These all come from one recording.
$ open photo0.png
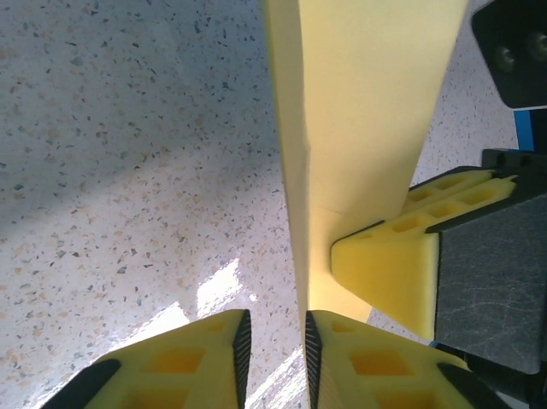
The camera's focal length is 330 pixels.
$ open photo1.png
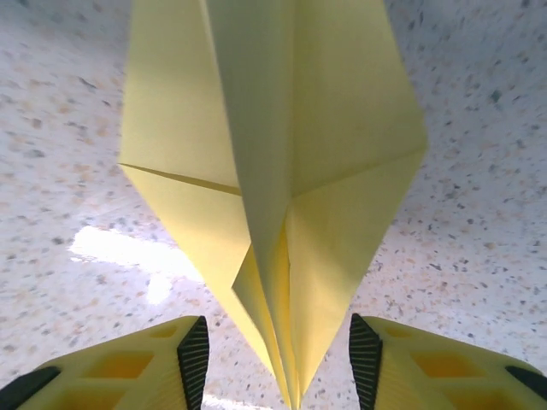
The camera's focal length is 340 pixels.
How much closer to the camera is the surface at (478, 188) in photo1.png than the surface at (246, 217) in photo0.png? 6.7 centimetres
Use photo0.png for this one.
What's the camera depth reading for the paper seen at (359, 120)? 10.4 centimetres
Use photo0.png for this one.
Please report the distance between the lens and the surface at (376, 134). 10.7 centimetres
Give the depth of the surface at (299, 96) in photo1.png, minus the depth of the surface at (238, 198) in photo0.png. -8.6 centimetres
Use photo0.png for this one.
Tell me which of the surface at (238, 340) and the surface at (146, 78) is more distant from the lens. the surface at (146, 78)
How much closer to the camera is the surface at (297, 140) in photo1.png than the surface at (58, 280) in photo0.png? 3.0 centimetres
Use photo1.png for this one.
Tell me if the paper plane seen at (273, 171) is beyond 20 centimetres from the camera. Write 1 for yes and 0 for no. 0
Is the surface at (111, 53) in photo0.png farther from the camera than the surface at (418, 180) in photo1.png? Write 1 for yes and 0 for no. 1
